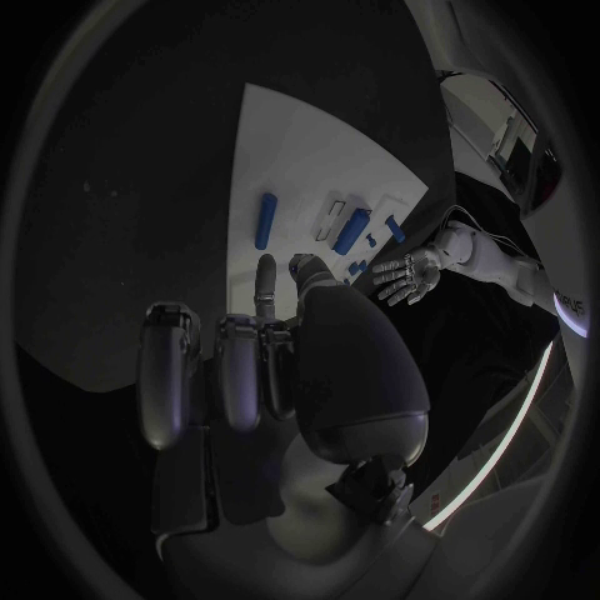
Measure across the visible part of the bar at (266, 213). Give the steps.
Physical size ≈ 4.8 cm
Endpoints: (259, 249), (271, 194)
Apparent size = √((271 − 259)² + (249 − 194)²) = 56 px
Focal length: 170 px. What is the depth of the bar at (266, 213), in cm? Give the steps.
Depth = focal length × physical size / apparent size = 170 × 4.8 / 56 = 14.6 cm
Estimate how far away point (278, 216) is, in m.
0.166
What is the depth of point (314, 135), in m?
0.114
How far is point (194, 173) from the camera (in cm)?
9.7
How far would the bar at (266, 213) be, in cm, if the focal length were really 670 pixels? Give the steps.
Depth = focal length × physical size / apparent size = 670 × 4.8 / 56 = 57.4 cm
